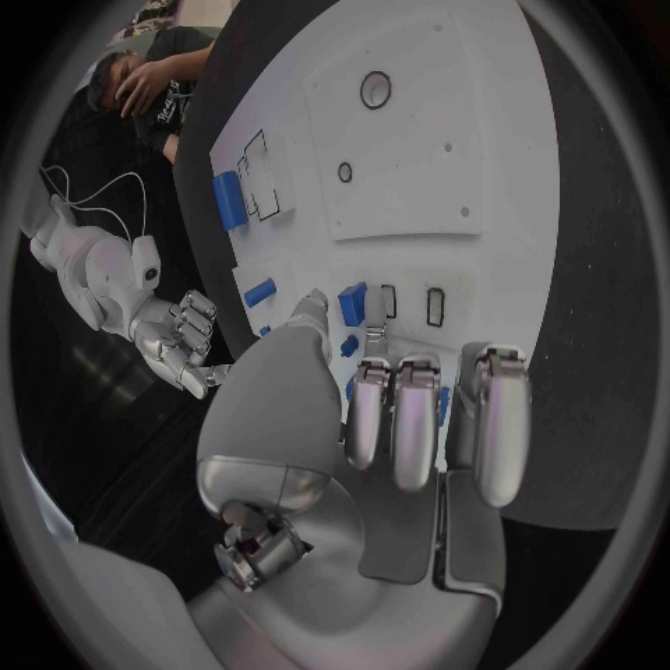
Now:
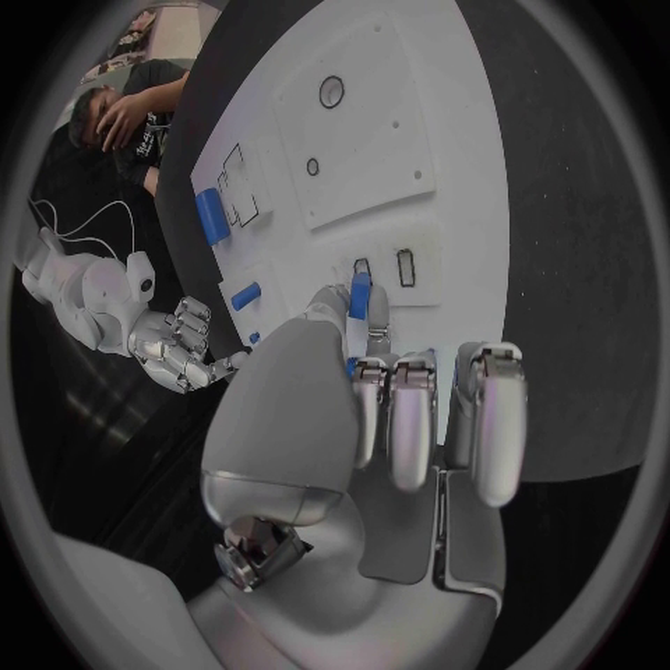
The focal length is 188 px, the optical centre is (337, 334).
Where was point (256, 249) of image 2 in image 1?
[274, 244]
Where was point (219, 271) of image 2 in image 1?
[234, 256]
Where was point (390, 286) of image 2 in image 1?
[415, 321]
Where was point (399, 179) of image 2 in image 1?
[443, 211]
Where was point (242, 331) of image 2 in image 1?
[253, 322]
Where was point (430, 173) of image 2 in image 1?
[478, 214]
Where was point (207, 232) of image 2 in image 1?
[223, 216]
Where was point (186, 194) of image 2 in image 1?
[204, 171]
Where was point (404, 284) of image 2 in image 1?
[430, 322]
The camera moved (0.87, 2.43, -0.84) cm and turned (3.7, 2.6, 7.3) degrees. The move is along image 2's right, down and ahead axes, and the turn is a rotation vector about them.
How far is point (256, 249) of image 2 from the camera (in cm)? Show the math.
Match in image 1: (274, 244)
Lens distortion: too large to triangulate
Depth by eye ~ 21.4 cm
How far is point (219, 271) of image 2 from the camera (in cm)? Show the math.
Match in image 1: (234, 256)
Lens distortion: too large to triangulate
Depth by eye ~ 29.4 cm
